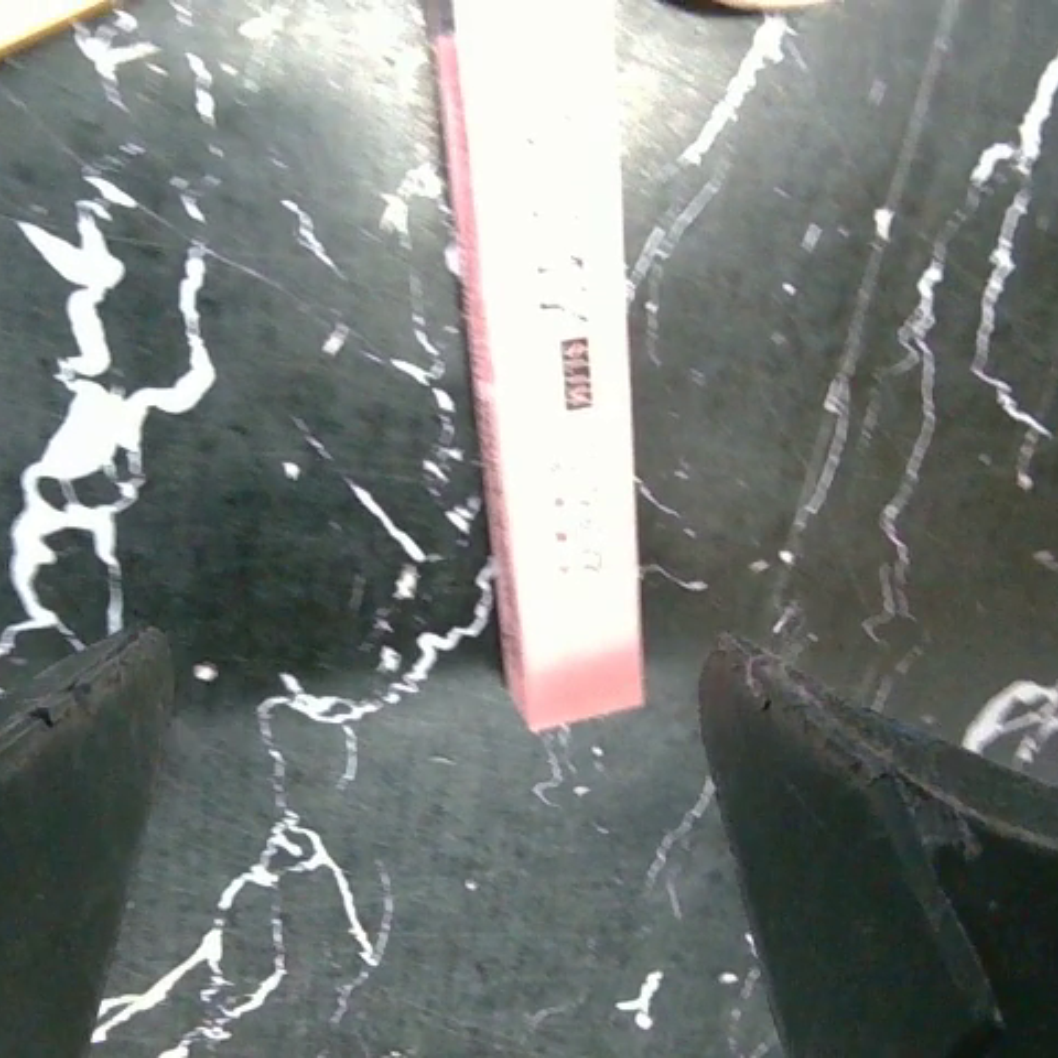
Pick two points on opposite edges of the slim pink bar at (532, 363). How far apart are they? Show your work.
Physical span ≈ 2.3 cm
Opposite edges: (472, 366), (628, 359)
Span in the image = √((628 - 472)² + (366 - 359)²) = 156 px
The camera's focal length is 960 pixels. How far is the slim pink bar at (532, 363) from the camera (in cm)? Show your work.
Depth = focal length × physical span / span in the image = 960 × 2.3 / 156 = 14.2 cm
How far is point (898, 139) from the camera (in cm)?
15.0
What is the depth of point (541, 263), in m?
0.133
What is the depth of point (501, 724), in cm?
17.7
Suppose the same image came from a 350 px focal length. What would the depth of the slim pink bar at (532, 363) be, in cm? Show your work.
Depth = focal length × physical span / span in the image = 350 × 2.3 / 156 = 5.2 cm
